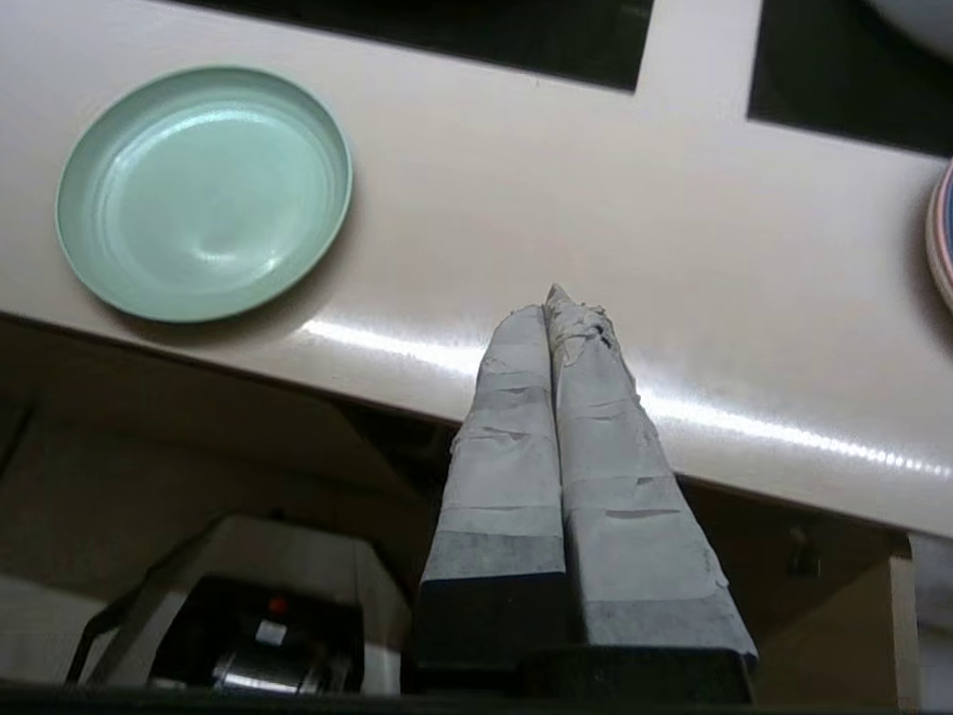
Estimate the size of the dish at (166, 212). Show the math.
Physical size ≈ 19.2 cm
Endpoints: (68, 262), (337, 128)
Apparent size = √((337 − 68)² + (262 − 128)²) = 301 px
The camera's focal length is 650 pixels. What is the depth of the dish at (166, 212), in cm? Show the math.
Distance from the camera = focal length × physical size ÷ apparent size = 650 × 19.2 ÷ 301 = 41.5 cm
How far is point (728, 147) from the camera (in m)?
0.452
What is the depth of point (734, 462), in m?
0.388
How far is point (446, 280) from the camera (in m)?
0.421
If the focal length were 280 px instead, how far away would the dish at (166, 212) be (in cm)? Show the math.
Distance from the camera = focal length × physical size ÷ apparent size = 280 × 19.2 ÷ 301 = 17.9 cm
